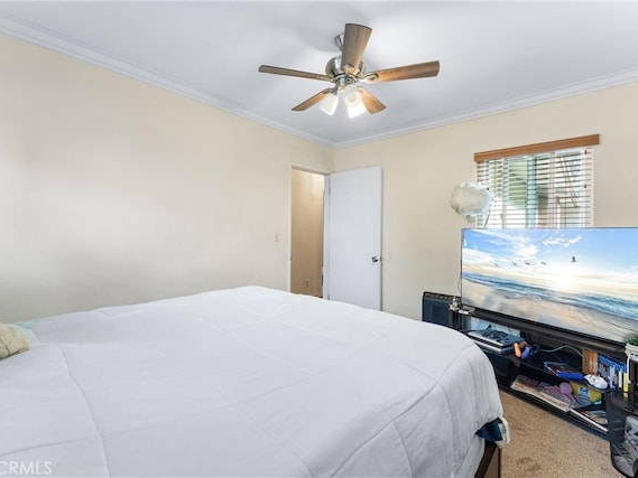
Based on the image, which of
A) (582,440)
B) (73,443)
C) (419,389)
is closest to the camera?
(73,443)

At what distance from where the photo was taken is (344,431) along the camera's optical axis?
0.73 meters

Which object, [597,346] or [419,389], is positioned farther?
[597,346]

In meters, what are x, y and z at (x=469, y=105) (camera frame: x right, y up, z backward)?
(1.45, 1.29, -2.96)

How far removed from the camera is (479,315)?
2.58 meters

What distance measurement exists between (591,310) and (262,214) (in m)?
2.87

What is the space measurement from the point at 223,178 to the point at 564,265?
9.58 feet

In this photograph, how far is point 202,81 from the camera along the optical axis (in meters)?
2.55

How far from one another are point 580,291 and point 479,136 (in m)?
1.72

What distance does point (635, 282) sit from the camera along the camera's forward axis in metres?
1.87

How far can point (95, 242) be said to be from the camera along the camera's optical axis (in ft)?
7.22

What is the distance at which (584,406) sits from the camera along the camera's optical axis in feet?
6.74

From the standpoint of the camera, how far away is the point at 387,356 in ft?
3.71

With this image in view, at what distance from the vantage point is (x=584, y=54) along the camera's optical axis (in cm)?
214

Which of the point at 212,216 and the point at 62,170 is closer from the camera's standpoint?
the point at 62,170

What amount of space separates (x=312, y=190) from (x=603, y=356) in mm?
4100

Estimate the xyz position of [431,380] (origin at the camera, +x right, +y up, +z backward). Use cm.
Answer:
(37, -47, -101)

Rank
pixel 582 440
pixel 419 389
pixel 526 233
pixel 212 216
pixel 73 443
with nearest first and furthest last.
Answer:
pixel 73 443
pixel 419 389
pixel 582 440
pixel 526 233
pixel 212 216

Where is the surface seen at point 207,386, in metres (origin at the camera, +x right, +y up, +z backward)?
(-0.33, -0.44, -0.87)

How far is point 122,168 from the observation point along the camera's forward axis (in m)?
2.32

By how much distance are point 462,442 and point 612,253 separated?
1.76 meters

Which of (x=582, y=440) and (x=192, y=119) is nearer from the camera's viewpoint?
(x=582, y=440)

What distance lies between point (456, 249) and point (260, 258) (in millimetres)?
2105
